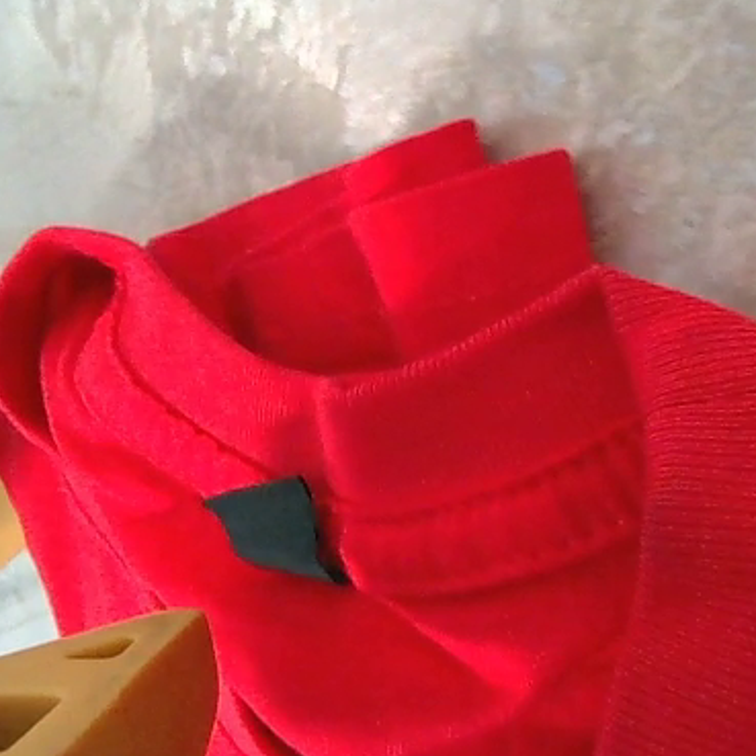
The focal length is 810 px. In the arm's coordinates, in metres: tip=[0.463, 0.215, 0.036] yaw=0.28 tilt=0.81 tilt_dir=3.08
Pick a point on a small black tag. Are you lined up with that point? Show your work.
Small black tag: at (267, 519)
Going straight down, the gripper lands at: (484, 646)
Offset right in the picture ≈ -0.035 m
Offset up in the picture ≈ 0.008 m
Picture right, in the arm's axes = (cos(yaw), sin(yaw)) = (cos(0.28), sin(0.28)) = (0.961, 0.276)
Picture up, in the arm's axes = (-sin(yaw), cos(yaw)) = (-0.276, 0.961)
Move = offset right × picture right + offset up × picture up = -0.035 × (0.961, 0.276) + 0.008 × (-0.276, 0.961) = (-0.036, -0.002) m
Goal = tip + move = (0.463, 0.215) + (-0.036, -0.002) = (0.427, 0.213) m
Length of the move = √((-0.036)² + (-0.002)²) = 0.036 m
Lined up (within 0.02 m)? 0.036 ≥ 0.02, so no
